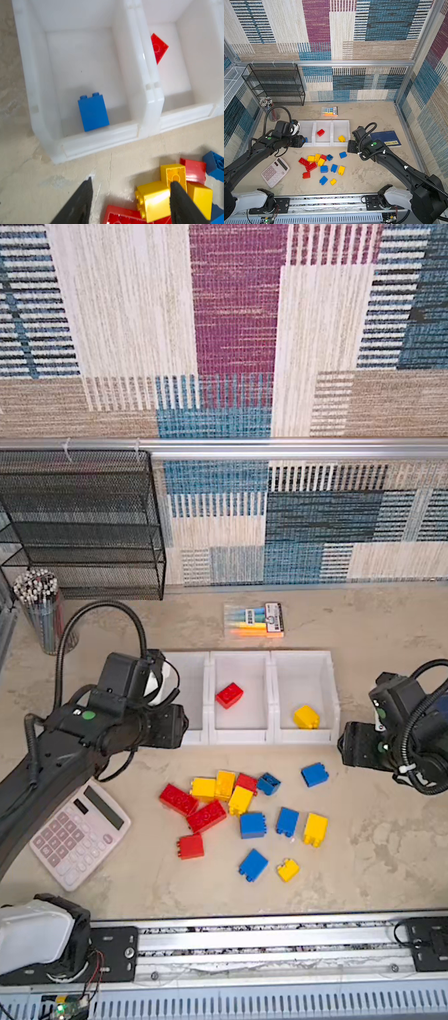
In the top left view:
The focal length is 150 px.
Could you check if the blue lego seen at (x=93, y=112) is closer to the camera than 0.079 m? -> No
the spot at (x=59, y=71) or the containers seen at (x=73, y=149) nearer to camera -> The containers seen at (x=73, y=149), I think.
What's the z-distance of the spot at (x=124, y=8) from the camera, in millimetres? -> Roughly 165 mm.
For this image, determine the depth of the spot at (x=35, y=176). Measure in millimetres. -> Roughly 215 mm from the viewpoint.
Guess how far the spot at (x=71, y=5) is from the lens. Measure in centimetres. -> Roughly 18.3 cm from the viewpoint.
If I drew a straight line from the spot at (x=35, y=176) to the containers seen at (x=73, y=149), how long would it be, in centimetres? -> The distance is about 7.4 cm.
